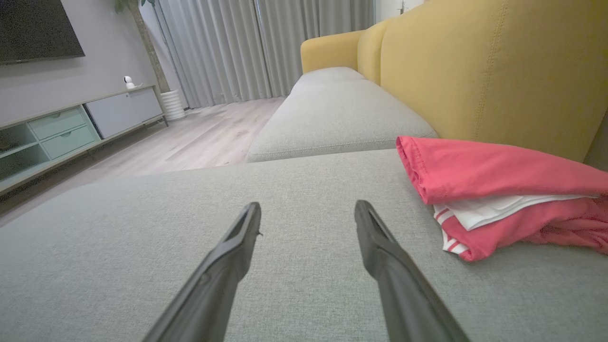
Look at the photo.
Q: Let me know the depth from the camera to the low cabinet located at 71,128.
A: From the look of it, the low cabinet located at 71,128 is 177.6cm from the camera.
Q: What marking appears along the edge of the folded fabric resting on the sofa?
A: Red and white stripes.
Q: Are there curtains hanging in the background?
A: Yes, curtains are hanging at the far end of the room.
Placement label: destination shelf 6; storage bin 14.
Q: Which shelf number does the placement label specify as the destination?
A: The placement label specifies shelf 6 as the destination.
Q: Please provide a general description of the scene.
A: The view shows a living room from a sofa with grey seat cushions and a yellow backrest, on which a folded red and white garment rests. A low cabinet stands along the wall to the left beneath a dark screen, with a potted plant nearby. Grey curtains hang at the far end of the room above a light wooden floor.
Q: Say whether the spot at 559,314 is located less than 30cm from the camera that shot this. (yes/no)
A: yes
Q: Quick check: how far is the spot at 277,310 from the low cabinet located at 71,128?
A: Going straight from the spot at 277,310 to the low cabinet located at 71,128 covers 248.2cm.
